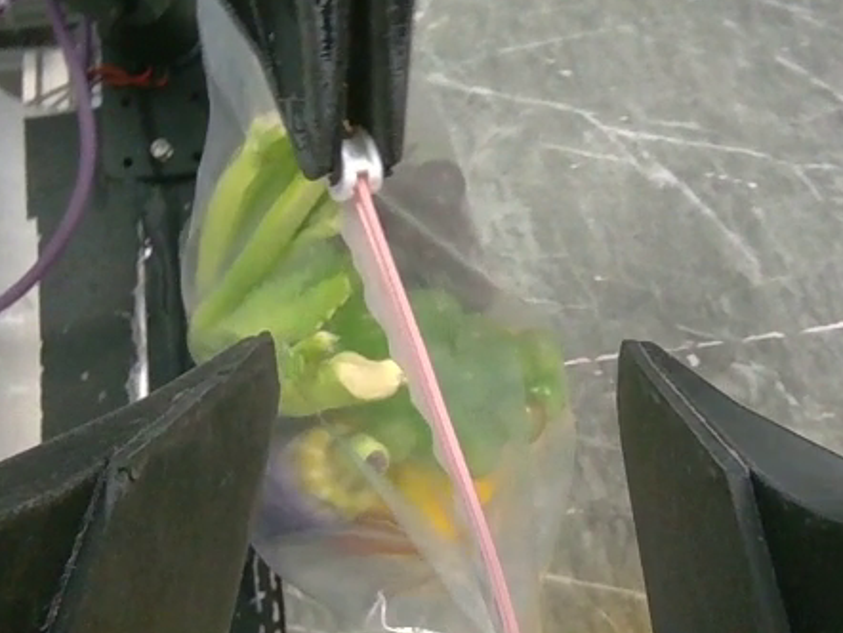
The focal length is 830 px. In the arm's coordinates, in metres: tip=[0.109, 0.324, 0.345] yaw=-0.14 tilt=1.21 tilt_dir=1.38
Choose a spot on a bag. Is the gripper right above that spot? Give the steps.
Bag: at (332, 481)
Going straight down, the gripper lands at: (404, 487)
Offset right in the picture ≈ -0.025 m
Offset up in the picture ≈ -0.014 m
Picture right, in the arm's axes = (cos(yaw), sin(yaw)) = (cos(-0.14), sin(-0.14)) = (0.990, -0.140)
Picture up, in the arm's axes = (-sin(yaw), cos(yaw)) = (0.140, 0.990)
Move = offset right * picture right + offset up * picture up = -0.025 * (0.990, -0.140) + (-0.014) * (0.140, 0.990) = (-0.027, -0.010) m
New position = tip + move = (0.109, 0.324) + (-0.027, -0.010) = (0.082, 0.314) m
Length of the move = sqrt((-0.027)^2 + (-0.010)^2) = 0.029 m
Lined up (within 0.02 m)? 0.029 >= 0.02, so no
